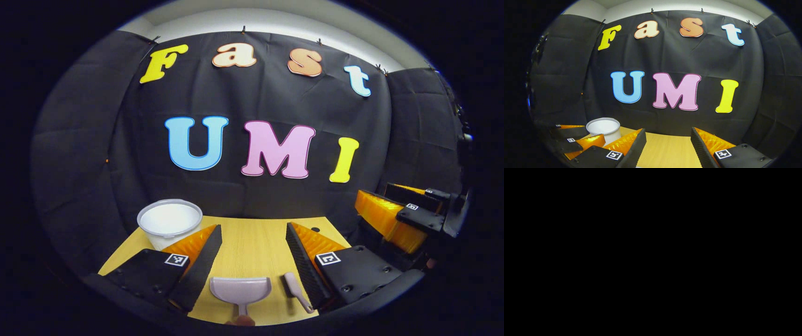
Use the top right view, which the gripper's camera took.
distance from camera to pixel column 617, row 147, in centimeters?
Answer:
8.1 centimeters
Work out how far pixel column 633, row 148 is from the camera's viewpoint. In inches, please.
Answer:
3.4 inches
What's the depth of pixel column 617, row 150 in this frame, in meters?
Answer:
0.073 meters
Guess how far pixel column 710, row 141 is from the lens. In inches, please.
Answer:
3.1 inches
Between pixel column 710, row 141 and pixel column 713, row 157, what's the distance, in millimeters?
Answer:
35 millimeters
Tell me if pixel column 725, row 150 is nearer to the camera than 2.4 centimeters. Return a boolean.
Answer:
False
